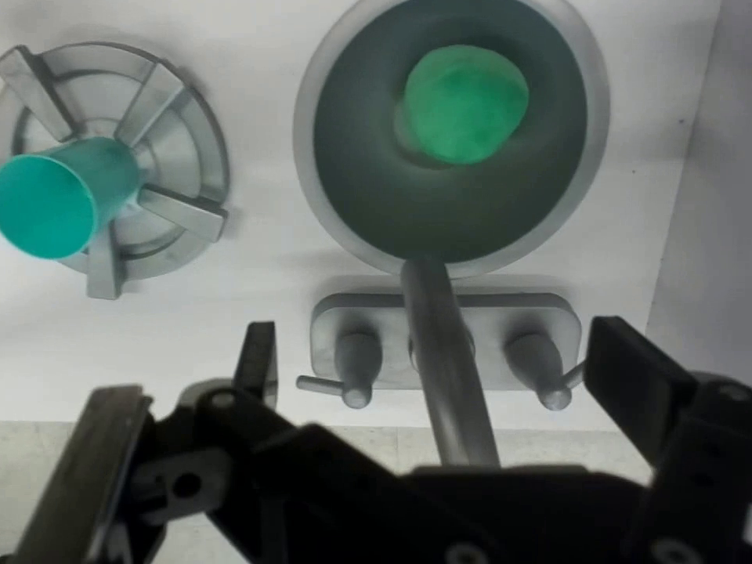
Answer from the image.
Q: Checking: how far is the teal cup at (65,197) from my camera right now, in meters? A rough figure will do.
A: About 0.28 meters.
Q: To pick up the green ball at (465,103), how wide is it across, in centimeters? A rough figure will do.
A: About 7 centimeters.
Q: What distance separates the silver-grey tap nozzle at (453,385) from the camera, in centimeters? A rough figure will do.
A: About 22 centimeters.
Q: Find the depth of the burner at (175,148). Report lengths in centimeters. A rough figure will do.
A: About 32 centimeters.
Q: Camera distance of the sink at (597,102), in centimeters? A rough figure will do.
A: About 32 centimeters.
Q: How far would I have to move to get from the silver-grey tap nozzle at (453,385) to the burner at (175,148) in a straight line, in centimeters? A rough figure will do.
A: About 21 centimeters.
